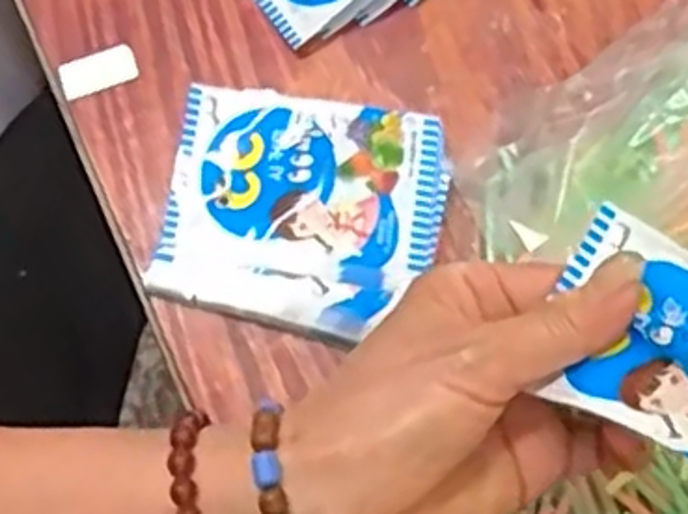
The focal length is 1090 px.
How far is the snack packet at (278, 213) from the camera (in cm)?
43.9
